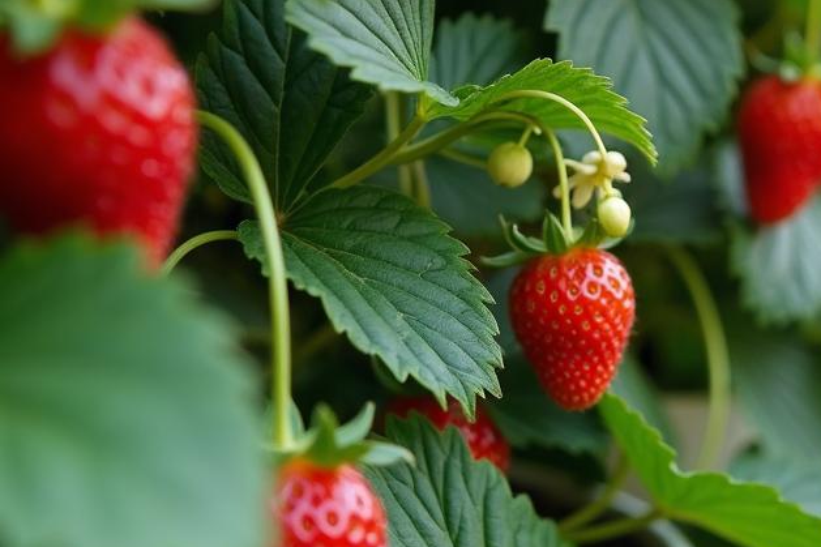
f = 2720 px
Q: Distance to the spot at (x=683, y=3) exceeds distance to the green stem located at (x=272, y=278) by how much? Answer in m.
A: Approx. 0.17 metres.
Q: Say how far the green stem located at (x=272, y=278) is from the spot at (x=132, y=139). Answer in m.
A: Approx. 0.06 metres.
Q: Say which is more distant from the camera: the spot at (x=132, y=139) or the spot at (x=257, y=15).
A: The spot at (x=257, y=15).
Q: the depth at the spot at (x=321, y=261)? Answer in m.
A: Approx. 0.47 metres.
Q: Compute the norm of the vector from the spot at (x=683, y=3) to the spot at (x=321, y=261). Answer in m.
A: Approx. 0.15 metres.
